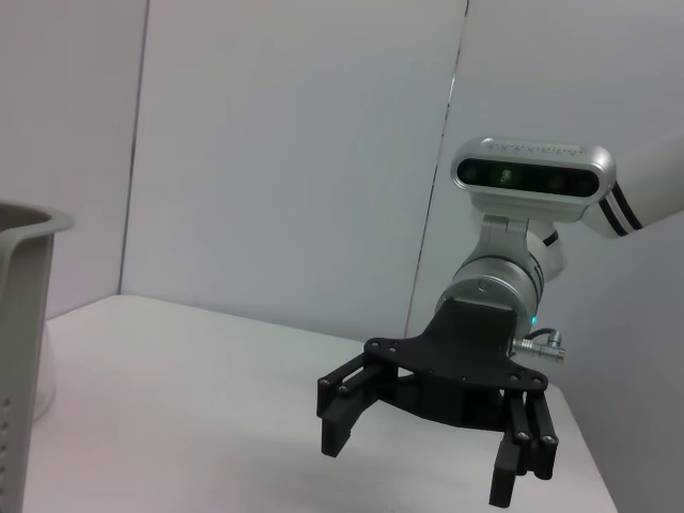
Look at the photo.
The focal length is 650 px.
[INFO] estimated depth of pixel (465,441) (inches): 23.4
[INFO] depth reading for pixel (394,309) (inches): 33.8
[INFO] distance camera to pixel (448,127) (inches): 31.8
[INFO] pixel (143,223) range from camera (inches): 34.1
